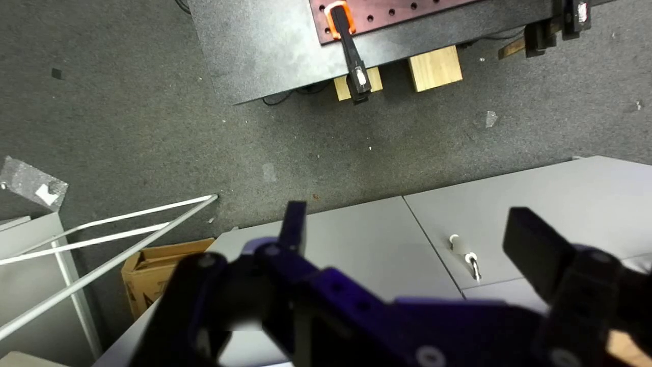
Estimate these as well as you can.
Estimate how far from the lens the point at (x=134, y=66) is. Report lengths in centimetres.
117.8 centimetres.
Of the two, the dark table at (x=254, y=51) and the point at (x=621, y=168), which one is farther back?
The point at (x=621, y=168).
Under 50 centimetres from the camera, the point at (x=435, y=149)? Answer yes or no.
No.
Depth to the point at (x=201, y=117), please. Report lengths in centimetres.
118.8 centimetres.
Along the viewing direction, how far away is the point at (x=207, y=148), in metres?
1.201 metres.
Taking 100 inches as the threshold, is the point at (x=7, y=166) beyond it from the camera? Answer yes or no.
No.
